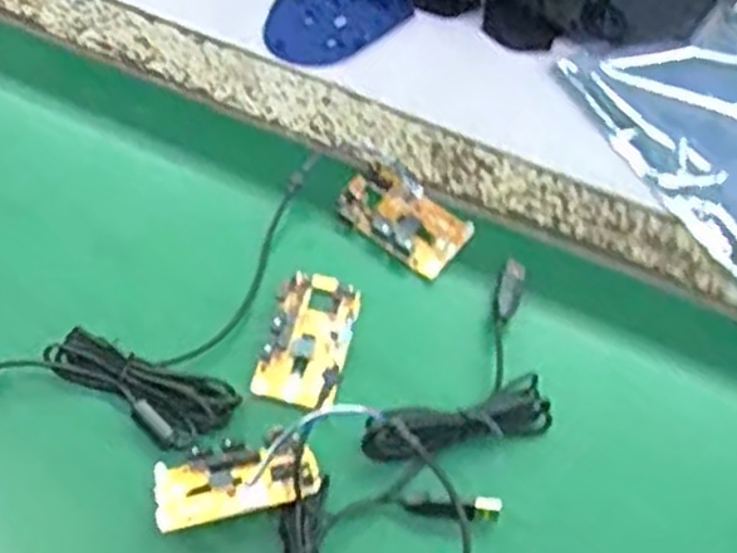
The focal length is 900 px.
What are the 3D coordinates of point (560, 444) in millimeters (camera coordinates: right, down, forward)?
(104, 91, 491)

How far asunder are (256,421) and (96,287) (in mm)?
124

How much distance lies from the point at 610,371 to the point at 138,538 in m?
0.27

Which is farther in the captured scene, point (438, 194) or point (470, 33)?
point (470, 33)

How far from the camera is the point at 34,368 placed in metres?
0.48

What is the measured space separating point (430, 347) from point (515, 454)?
0.08 meters

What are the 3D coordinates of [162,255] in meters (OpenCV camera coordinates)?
(-0.121, -0.012, 0.529)

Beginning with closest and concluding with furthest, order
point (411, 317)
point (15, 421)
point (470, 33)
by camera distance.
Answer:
point (15, 421) < point (411, 317) < point (470, 33)

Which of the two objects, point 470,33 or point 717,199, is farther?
point 470,33

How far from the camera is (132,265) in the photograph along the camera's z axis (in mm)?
523

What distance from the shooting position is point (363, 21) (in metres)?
0.65

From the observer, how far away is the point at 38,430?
0.47m

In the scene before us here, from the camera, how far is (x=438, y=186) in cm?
57.4

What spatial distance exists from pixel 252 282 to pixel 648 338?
0.23 metres

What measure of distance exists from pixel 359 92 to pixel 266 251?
14.3 cm

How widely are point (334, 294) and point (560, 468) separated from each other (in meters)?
0.16

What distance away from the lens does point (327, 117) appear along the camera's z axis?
1.958ft

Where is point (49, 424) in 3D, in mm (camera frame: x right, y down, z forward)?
(-167, 77, 471)

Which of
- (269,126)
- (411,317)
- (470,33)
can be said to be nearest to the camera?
(411,317)

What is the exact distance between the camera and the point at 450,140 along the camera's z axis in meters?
0.60

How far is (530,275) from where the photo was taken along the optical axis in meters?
0.54

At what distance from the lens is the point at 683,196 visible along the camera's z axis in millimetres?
583

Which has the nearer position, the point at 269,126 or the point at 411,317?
the point at 411,317
